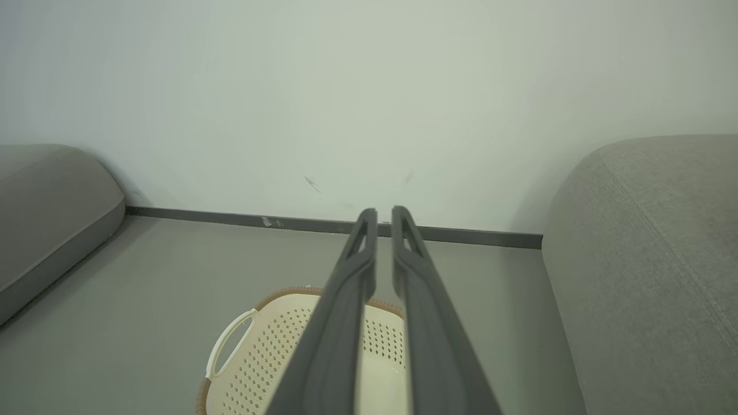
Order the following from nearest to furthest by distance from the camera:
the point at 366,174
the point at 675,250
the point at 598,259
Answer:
the point at 675,250 < the point at 598,259 < the point at 366,174

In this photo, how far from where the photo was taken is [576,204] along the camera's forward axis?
40.8cm

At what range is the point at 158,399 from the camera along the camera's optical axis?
0.512 metres

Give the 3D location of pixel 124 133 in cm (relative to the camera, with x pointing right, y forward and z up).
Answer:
(-73.6, 82.3, 22.2)

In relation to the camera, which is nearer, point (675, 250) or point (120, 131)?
point (675, 250)

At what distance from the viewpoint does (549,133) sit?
0.505 m

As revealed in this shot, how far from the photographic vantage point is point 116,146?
87.3 cm

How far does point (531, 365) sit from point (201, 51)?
893 mm

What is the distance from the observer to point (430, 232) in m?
0.733

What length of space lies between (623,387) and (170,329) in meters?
0.799

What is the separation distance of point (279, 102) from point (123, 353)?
2.125ft

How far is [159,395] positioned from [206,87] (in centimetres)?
65.0

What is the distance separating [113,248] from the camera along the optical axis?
2.934 feet

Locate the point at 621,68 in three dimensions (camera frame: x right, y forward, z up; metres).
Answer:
(0.382, 0.413, 0.212)

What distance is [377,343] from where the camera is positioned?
1.619 ft

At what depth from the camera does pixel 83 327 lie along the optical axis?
655 millimetres

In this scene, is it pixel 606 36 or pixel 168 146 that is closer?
pixel 606 36

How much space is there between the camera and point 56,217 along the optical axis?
710mm

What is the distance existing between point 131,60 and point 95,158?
503 millimetres

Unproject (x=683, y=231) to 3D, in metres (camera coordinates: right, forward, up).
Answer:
(0.298, 0.255, -0.023)

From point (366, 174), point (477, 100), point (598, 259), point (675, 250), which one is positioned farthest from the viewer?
point (366, 174)

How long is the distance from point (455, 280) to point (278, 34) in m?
0.625

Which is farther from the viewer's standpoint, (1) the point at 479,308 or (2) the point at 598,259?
(1) the point at 479,308
